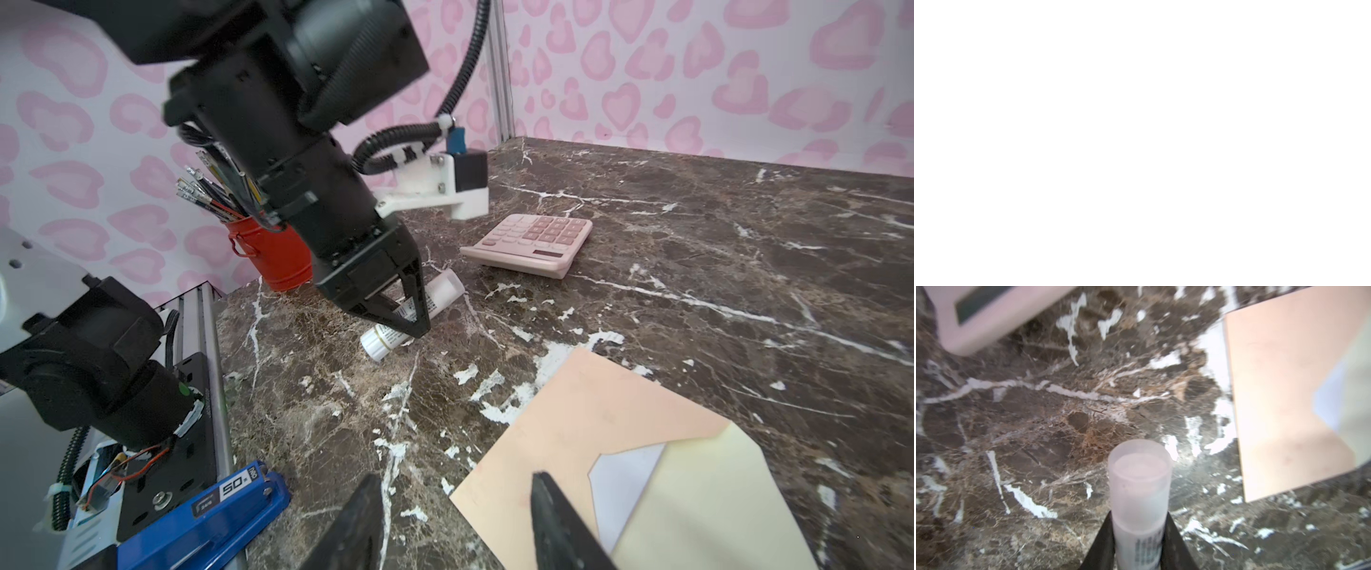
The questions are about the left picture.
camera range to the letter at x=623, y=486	20.2 cm
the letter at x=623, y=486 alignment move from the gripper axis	right by 10.8 cm, down by 10.9 cm
